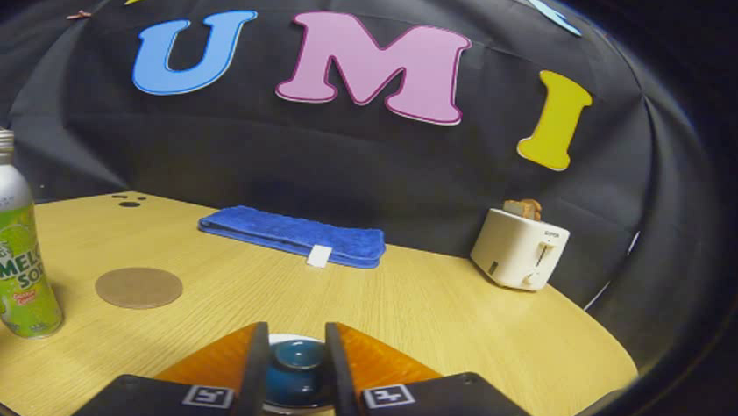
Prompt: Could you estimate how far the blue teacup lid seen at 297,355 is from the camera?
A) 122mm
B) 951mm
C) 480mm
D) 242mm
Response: A

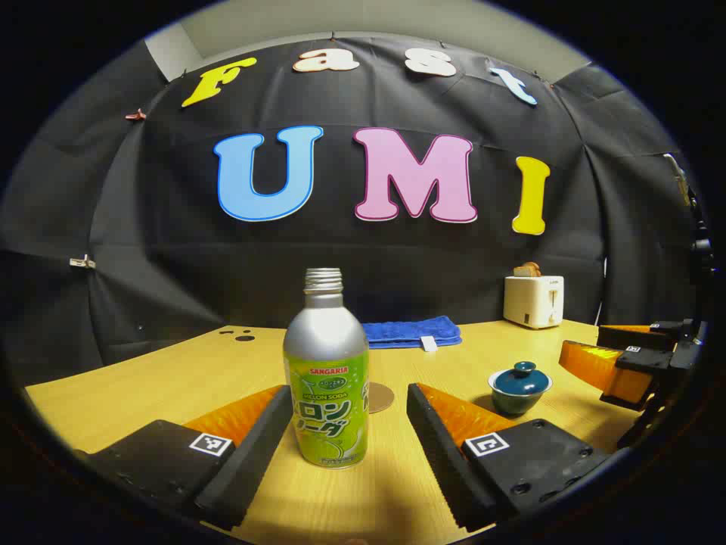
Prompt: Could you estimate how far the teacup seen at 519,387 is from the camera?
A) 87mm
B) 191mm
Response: B

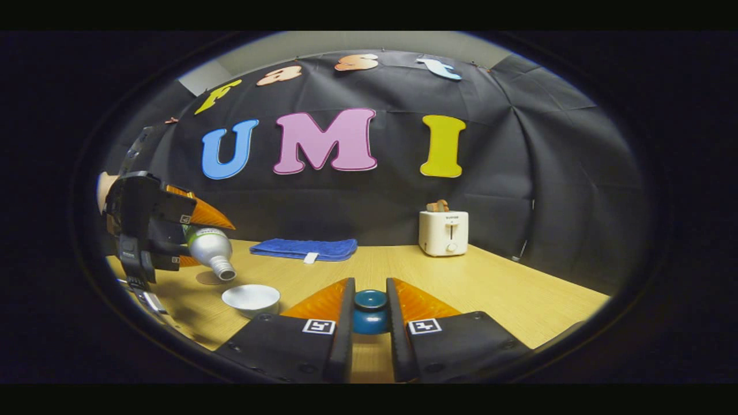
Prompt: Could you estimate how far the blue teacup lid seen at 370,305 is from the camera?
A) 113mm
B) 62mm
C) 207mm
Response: A

